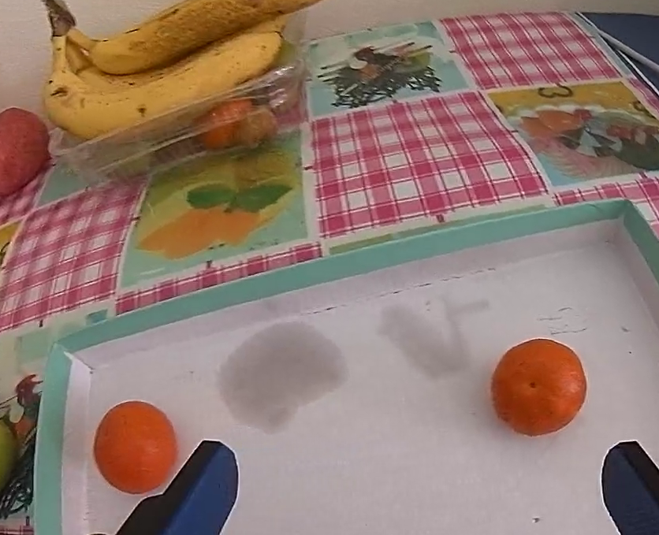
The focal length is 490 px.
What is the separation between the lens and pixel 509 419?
16.0 centimetres

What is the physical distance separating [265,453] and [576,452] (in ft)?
0.414

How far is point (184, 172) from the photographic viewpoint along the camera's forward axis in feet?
1.044

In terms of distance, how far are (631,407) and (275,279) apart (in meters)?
0.162

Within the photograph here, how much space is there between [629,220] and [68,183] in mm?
401

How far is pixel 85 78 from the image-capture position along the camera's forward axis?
295 mm

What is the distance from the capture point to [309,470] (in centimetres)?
18.1

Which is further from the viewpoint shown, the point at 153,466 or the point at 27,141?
the point at 27,141

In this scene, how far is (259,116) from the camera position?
29.9 centimetres

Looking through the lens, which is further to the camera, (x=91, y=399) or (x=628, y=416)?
(x=91, y=399)

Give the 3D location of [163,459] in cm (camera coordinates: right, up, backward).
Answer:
(-6.9, -7.4, -17.5)

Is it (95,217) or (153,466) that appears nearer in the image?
(153,466)

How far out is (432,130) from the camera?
289mm

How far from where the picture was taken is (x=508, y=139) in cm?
26.7

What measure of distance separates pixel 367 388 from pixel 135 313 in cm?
11.3

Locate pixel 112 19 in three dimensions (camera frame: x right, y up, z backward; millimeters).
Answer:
(-207, 227, -369)

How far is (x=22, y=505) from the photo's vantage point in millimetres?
200
